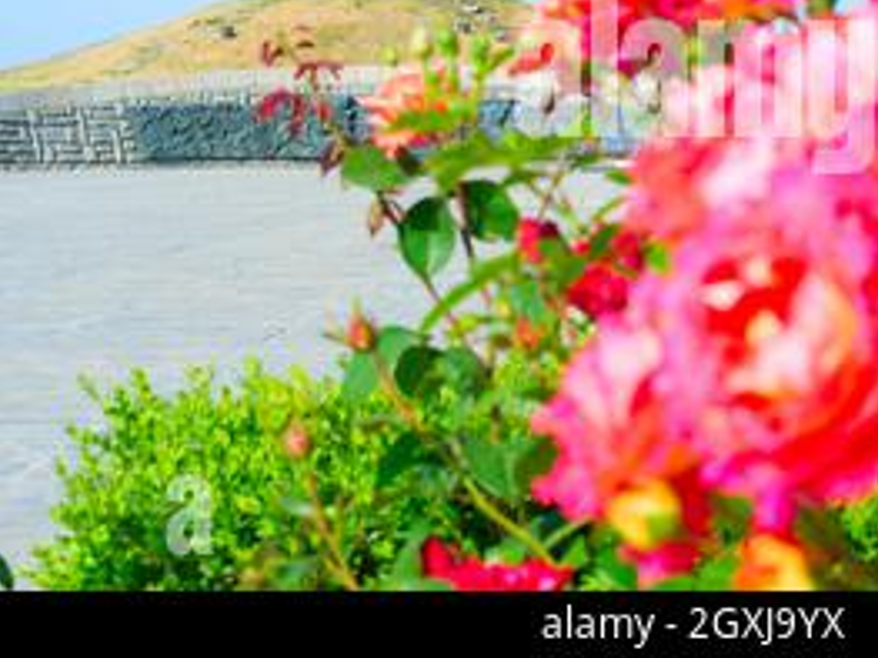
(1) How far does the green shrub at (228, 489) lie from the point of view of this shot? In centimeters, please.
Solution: 257.4 centimeters
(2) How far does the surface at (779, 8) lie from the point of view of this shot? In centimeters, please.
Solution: 169.8 centimeters
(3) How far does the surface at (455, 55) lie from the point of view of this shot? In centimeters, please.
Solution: 198.2 centimeters
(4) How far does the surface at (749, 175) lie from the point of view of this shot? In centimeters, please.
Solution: 144.2 centimeters
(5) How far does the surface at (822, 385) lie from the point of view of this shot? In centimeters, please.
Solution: 138.4 centimeters
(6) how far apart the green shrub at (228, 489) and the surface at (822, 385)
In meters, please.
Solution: 1.320 meters
